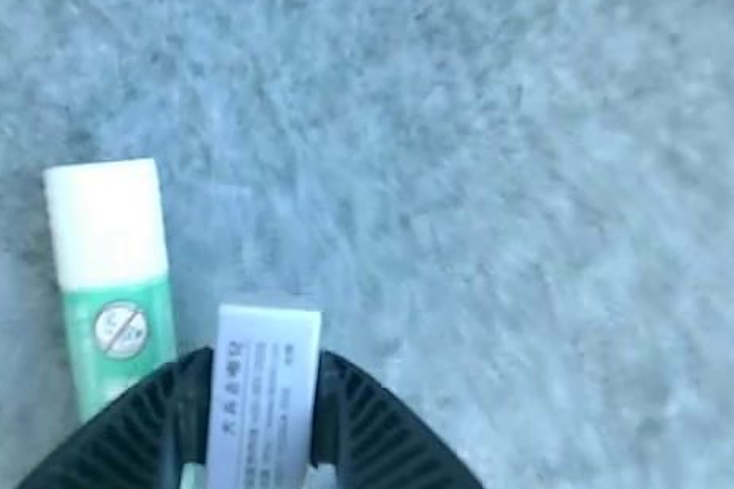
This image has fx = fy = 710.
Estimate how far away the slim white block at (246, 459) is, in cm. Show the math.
Actual size ≈ 1.7 cm
Edges: (205, 456), (309, 465)
Apparent size = √((309 − 205)² + (465 − 456)²) = 104 px
Depth = focal length × actual size ÷ apparent size = 710 × 1.7 ÷ 104 = 11.6 cm
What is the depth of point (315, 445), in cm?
11.7
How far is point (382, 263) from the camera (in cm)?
14.4
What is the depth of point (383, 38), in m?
0.137
